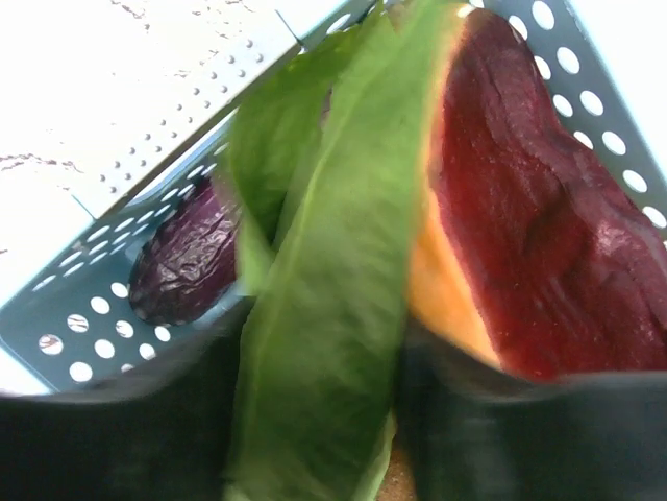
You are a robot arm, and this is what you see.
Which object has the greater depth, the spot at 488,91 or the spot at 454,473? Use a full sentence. When the spot at 488,91 and the spot at 454,473 are compared by camera distance, the farther is the spot at 488,91.
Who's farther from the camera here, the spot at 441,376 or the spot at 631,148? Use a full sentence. Comparing the spot at 441,376 with the spot at 631,148, the object at greater depth is the spot at 631,148.
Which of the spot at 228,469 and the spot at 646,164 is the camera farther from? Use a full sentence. Between the spot at 646,164 and the spot at 228,469, the one that lies farther from the camera is the spot at 646,164.
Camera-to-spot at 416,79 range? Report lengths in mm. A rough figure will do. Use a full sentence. Relative to the camera, the spot at 416,79 sits at a depth of 108mm.
